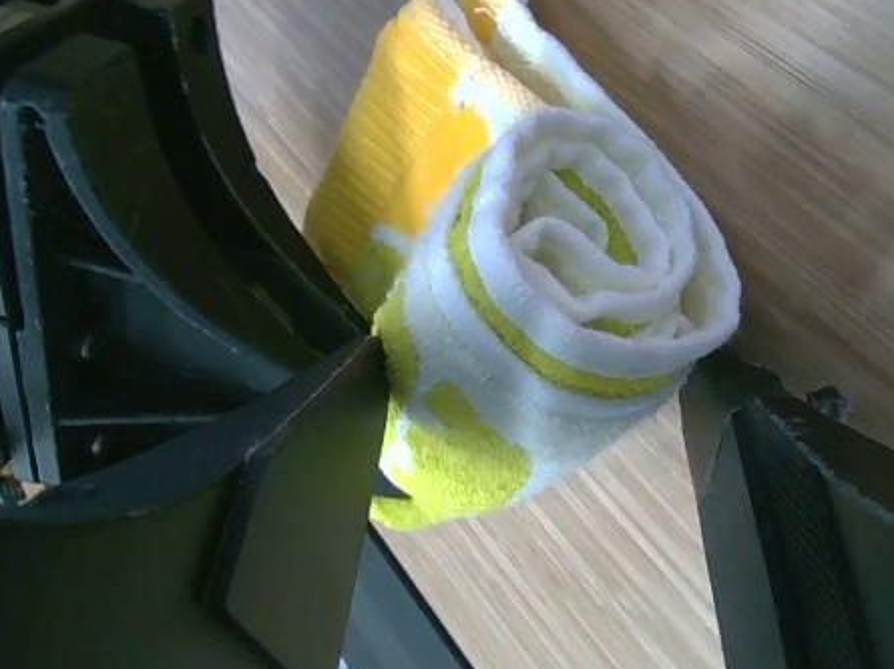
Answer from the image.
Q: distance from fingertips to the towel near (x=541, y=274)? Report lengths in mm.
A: 35
